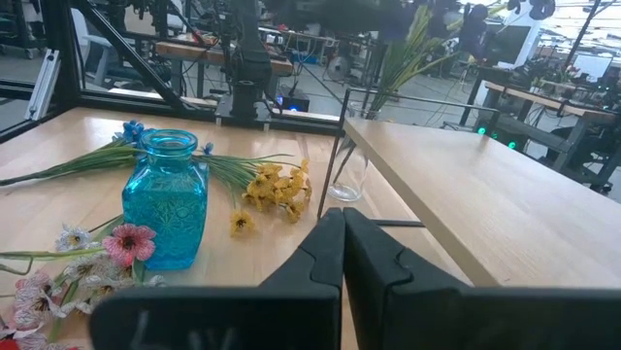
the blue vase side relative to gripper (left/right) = Left.
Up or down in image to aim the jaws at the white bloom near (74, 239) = Down.
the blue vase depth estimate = 25.7 cm.
